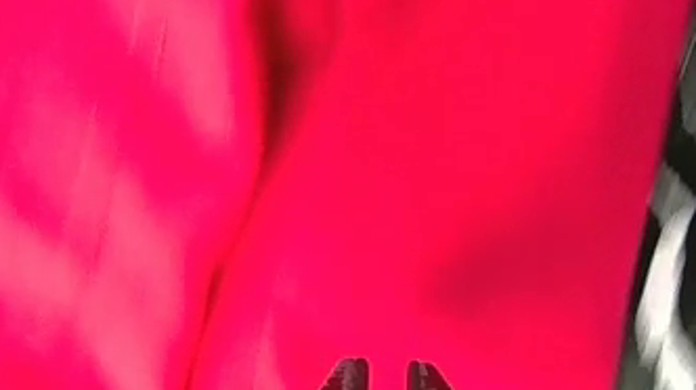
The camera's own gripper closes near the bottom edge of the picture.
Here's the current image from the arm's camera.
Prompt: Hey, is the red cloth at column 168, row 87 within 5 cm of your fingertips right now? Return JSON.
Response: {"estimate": false}

